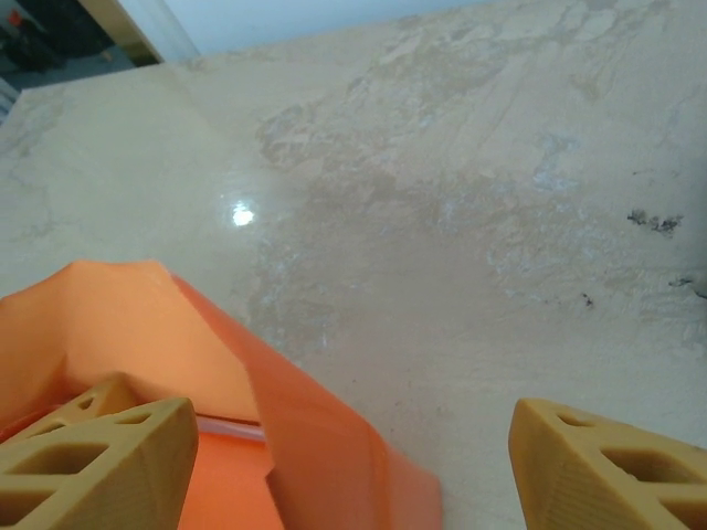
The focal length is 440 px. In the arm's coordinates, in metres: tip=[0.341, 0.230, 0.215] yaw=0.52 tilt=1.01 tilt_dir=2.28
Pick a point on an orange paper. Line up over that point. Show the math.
Orange paper: pixel (96, 320)
Spot straight below the gripper: (453, 476)
Error right in the image ≈ -0.097 m
Error up in the image ≈ 0.038 m
Image right, in the arm's axes = (cos(yaw), sin(yaw)) = (cos(0.52), sin(0.52)) = (0.868, 0.497)
Image up, in the arm's axes = (-sin(yaw), cos(yaw)) = (-0.497, 0.868)
Move = error right * image right + error up * image up = -0.097 * (0.868, 0.497) + 0.038 * (-0.497, 0.868) = (-0.103, -0.015) m
New position = tip + move = (0.341, 0.230) + (-0.103, -0.015) = (0.238, 0.215) m
Length of the move = sqrt((-0.103)^2 + (-0.015)^2) = 0.104 m
Lined up before the move (within 0.02 m)? 0.104 >= 0.02, so no
